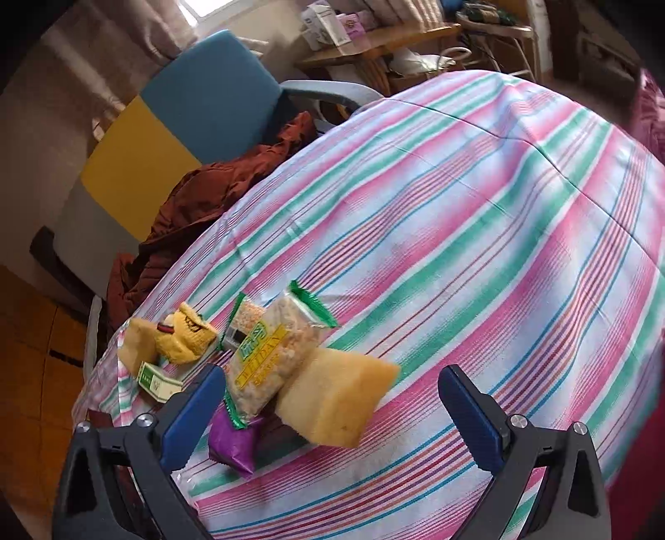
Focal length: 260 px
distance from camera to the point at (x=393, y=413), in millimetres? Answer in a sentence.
The point at (x=393, y=413) sits 154 mm from the camera.
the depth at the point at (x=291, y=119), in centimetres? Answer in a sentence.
Looking through the camera, the point at (x=291, y=119) is about 72.3 cm away.
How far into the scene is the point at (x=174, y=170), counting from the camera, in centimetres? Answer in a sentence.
The depth of the point at (x=174, y=170) is 67.1 cm.
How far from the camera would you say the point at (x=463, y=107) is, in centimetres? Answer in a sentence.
The point at (x=463, y=107) has a depth from the camera of 25.1 cm.
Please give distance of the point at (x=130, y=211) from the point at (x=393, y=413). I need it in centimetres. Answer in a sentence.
The distance separating the point at (x=130, y=211) and the point at (x=393, y=413) is roughly 99.7 cm.
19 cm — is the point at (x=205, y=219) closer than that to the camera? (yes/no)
no
